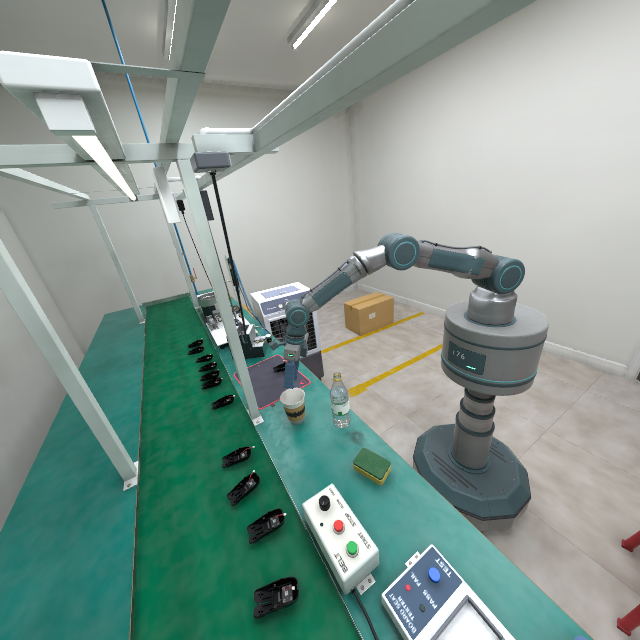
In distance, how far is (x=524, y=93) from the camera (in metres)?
2.03

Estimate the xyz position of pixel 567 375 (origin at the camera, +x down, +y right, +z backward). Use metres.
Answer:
(0.444, 1.978, -2.108)

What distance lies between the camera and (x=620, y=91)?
1646mm

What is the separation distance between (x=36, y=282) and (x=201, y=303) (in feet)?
5.98

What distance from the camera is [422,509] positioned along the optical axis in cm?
67.2

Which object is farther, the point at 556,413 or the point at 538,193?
the point at 538,193

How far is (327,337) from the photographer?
3.12 metres

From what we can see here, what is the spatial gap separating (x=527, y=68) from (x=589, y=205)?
3.693 feet

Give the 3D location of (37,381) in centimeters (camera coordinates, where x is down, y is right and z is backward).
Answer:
(45.2, -207.8, -193.9)

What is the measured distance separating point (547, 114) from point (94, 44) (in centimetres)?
338.4

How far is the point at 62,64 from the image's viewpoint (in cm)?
27.0

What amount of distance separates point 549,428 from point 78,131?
2.41 metres

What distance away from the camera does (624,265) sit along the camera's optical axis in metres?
1.85

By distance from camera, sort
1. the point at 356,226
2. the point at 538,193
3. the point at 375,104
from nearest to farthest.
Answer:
1. the point at 538,193
2. the point at 375,104
3. the point at 356,226

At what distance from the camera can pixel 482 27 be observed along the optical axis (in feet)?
0.61

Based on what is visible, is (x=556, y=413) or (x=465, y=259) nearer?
(x=465, y=259)

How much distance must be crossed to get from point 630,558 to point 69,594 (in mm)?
1959

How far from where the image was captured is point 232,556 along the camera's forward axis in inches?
25.02

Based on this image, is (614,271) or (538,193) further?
(538,193)

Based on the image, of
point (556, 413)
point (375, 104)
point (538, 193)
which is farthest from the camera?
point (375, 104)

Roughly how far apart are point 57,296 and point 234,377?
2633 mm

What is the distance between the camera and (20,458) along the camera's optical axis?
153.8cm

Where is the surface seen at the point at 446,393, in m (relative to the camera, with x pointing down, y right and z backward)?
(0.578, 0.995, -2.074)
